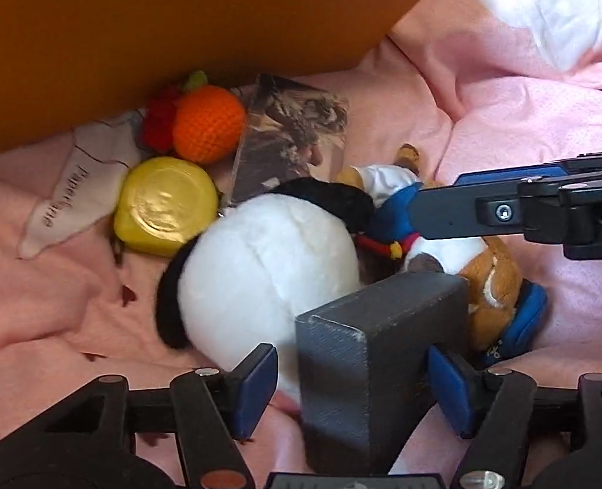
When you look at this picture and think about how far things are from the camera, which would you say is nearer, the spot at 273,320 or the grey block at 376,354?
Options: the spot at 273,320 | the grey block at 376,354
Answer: the grey block at 376,354
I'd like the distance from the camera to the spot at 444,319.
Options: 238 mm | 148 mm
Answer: 148 mm
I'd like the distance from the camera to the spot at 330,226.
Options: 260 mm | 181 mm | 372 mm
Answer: 181 mm
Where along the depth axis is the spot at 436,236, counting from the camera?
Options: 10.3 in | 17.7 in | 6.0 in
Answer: 6.0 in
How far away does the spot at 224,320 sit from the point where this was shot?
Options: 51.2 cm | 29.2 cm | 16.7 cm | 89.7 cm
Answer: 16.7 cm
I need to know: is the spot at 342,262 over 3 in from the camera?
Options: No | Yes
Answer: Yes
